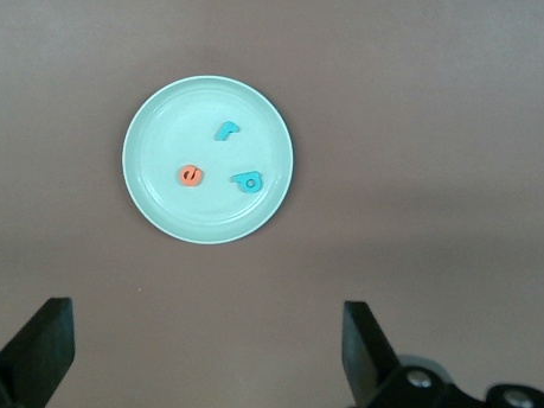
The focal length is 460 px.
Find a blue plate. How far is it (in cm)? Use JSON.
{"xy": [209, 131], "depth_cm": 55.2}
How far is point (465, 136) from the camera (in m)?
0.558
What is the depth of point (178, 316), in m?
0.586
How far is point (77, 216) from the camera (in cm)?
56.9
